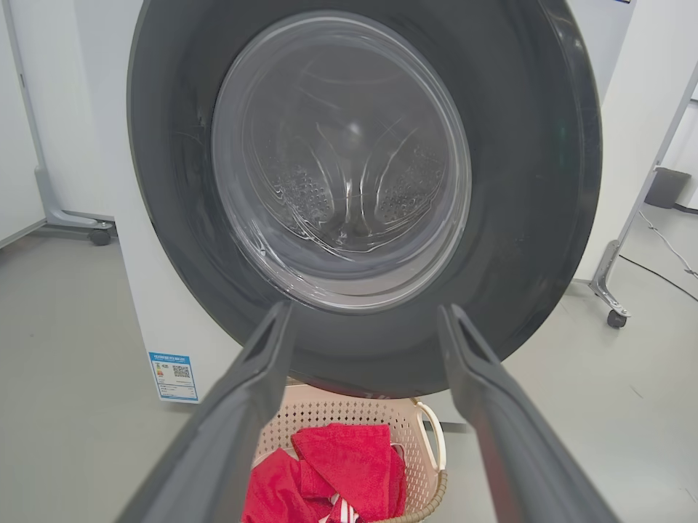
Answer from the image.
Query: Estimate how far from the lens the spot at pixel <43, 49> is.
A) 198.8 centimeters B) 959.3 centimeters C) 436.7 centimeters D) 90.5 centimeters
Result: D
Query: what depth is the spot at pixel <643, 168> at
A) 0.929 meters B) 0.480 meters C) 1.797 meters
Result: A
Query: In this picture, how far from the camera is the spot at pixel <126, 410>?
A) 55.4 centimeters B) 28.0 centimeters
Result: A
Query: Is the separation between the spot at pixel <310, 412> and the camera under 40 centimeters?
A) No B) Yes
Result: A
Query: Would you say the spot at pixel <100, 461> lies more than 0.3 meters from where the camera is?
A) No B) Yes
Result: B
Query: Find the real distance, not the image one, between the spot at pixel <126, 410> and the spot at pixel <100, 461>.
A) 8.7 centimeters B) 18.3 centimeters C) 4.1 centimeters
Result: A
